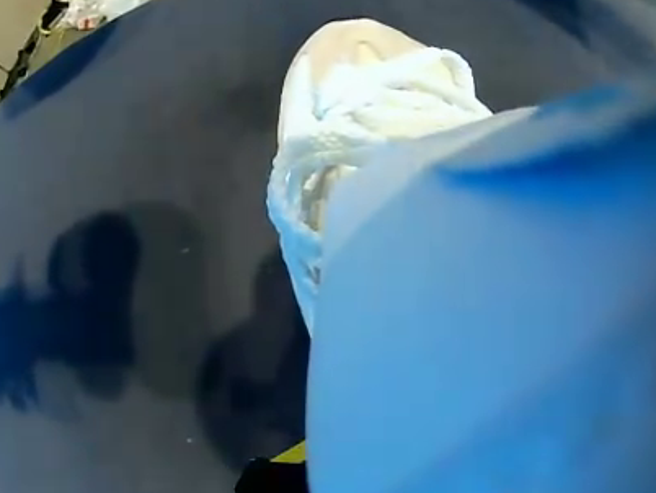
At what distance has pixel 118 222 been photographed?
0.19 metres

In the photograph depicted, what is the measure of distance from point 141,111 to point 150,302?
0.431 feet

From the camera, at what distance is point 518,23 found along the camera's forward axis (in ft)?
0.62

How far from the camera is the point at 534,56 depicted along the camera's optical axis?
0.18 m

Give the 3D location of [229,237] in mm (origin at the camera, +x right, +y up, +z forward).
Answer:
(-53, 6, 180)

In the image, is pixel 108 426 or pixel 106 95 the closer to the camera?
pixel 108 426

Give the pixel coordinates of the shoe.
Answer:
(367, 98)

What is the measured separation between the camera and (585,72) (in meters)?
0.18

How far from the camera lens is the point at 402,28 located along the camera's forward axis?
0.20m

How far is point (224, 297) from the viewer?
175mm

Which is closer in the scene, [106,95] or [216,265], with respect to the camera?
[216,265]

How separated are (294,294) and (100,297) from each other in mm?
130

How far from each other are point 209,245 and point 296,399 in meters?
0.09

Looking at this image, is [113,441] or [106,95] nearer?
[113,441]

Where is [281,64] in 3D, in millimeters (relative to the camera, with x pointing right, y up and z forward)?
(-31, 116, 197)

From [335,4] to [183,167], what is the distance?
15.4 centimetres

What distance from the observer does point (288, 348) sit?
0.551ft

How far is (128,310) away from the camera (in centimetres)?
18.1
